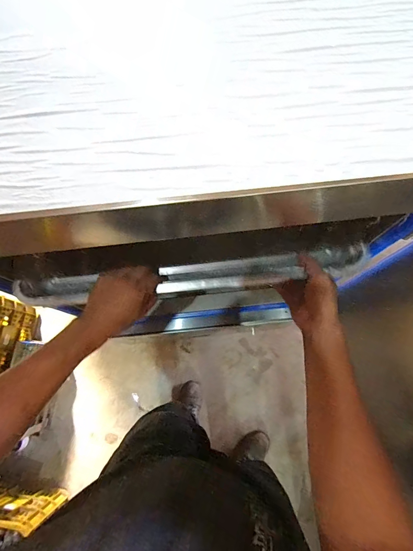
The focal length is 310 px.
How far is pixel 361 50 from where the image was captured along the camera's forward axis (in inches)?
9.02

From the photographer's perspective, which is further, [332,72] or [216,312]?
[216,312]

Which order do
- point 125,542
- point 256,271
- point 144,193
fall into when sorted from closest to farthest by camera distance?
1. point 144,193
2. point 125,542
3. point 256,271

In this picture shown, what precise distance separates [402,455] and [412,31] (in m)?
1.35

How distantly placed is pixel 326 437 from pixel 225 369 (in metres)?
1.08

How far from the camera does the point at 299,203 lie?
16.42 inches

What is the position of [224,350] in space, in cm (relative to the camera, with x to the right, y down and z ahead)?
(8.4, 34.8, 144.5)

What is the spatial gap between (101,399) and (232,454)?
0.65 meters

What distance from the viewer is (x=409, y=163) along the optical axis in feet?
0.67

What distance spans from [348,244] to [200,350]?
105.1cm

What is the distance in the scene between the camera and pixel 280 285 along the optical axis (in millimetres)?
512

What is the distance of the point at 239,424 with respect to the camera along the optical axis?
1.36m

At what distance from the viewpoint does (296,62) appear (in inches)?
8.98

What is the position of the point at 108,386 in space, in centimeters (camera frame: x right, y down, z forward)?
(-46.2, 52.4, 146.9)

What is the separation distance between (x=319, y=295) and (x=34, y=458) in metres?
1.50

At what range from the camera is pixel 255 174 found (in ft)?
0.66

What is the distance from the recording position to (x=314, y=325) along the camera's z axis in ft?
1.46

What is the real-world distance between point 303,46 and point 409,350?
4.152ft

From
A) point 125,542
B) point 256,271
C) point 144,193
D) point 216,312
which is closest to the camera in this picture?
point 144,193

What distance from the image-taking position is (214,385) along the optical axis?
1.42 metres

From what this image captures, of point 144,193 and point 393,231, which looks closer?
point 144,193

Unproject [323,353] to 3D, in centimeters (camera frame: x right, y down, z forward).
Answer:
(15.9, 10.5, 42.3)

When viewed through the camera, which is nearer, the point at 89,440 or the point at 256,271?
the point at 256,271
